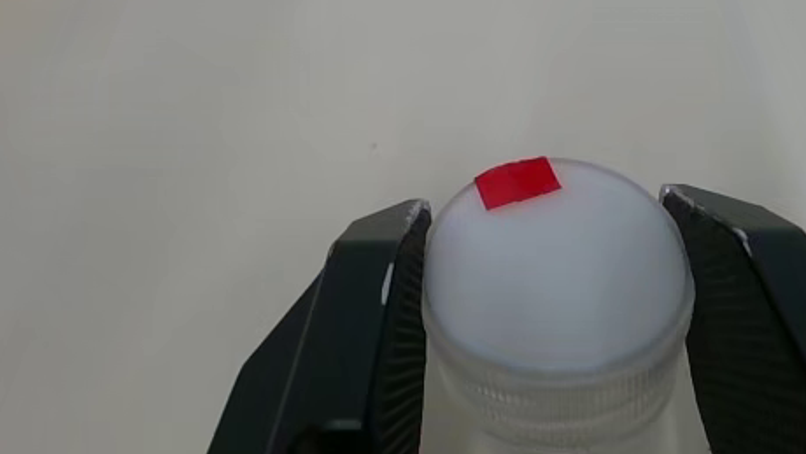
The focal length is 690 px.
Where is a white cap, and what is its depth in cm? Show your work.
Position in the image: (559, 265)
Opposite edges: (424, 306), (691, 306)
Span in pixels = 691 − 424 = 267 px
True span ≈ 3.2 cm
Depth = focal length × true span ÷ span in pixels = 690 × 3.2 ÷ 267 = 8.3 cm
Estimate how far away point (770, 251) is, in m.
0.071
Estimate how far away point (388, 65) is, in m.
0.156
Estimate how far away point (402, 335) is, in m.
0.071
